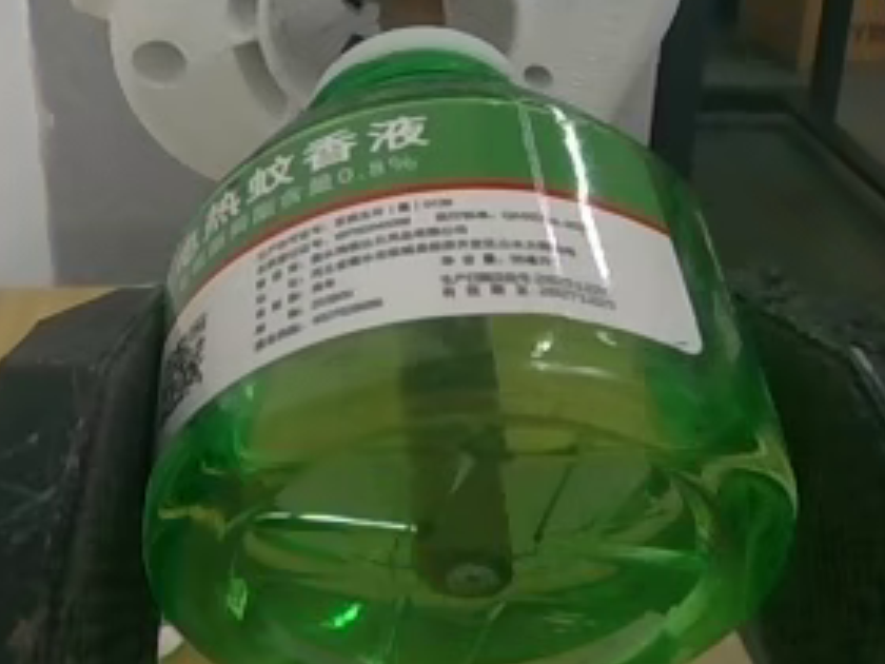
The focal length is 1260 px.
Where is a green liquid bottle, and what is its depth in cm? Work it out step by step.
Position in the image: (472, 475)
Edges: (168, 350), (772, 409)
Apparent size = sqrt((772 - 168)^2 + (409 - 350)^2) = 607 px
Real size: about 3.7 cm
Distance = focal length * real size / apparent size = 1260 * 3.7 / 607 = 7.7 cm
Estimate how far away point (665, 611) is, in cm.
8.0
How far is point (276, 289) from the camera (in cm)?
7.5
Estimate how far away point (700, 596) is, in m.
0.078
